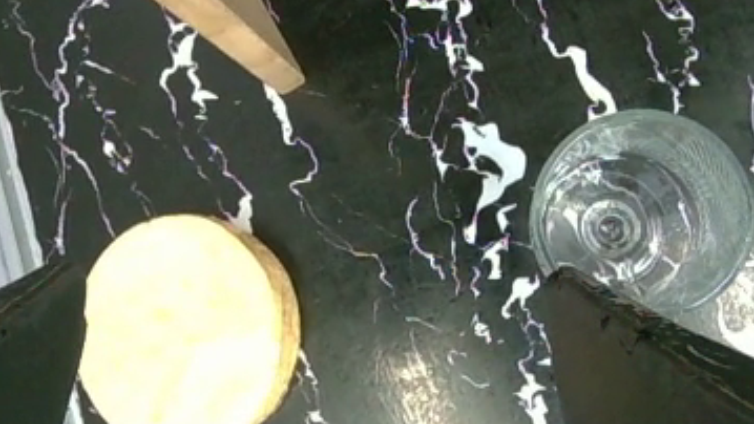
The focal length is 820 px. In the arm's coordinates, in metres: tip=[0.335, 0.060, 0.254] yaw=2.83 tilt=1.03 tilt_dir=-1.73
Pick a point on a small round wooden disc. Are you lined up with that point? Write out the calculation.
Small round wooden disc: at (187, 362)
Where the gripper would land if it went straight down: (436, 299)
Gap right in the image ~ -0.107 m
Gap up in the image ~ -0.029 m
Image right, in the arm's axes = (cos(yaw), sin(yaw)) = (cos(2.83), sin(2.83)) = (-0.952, 0.307)
Image up, in the arm's axes = (-sin(yaw), cos(yaw)) = (-0.307, -0.952)
Move = gap right * image right + gap up * image up = -0.107 * (-0.952, 0.307) + (-0.029) * (-0.307, -0.952) = (0.111, -0.005) m
New position = tip + move = (0.335, 0.060) + (0.111, -0.005) = (0.446, 0.055) m
Distance to move = sqrt(0.111**2 + (-0.005)**2) = 0.111 m
Lined up (within 0.02 m)? 0.111 >= 0.02, so no
